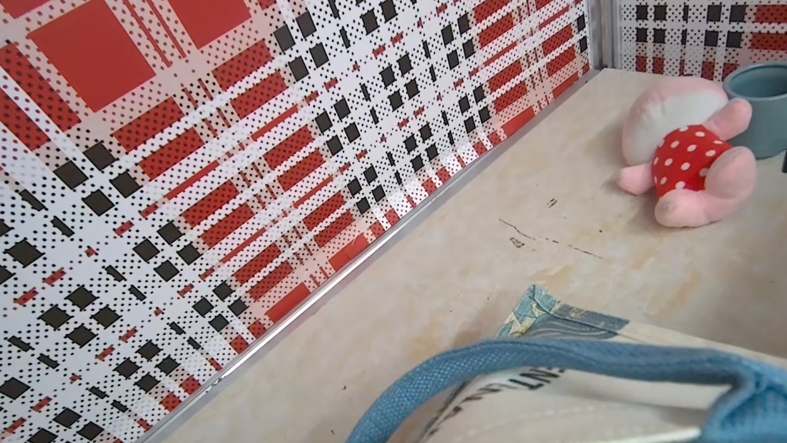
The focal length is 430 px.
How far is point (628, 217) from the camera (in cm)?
49.8
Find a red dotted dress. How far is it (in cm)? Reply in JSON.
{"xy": [691, 146], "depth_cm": 44.1}
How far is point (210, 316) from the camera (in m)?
0.576
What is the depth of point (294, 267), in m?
0.620
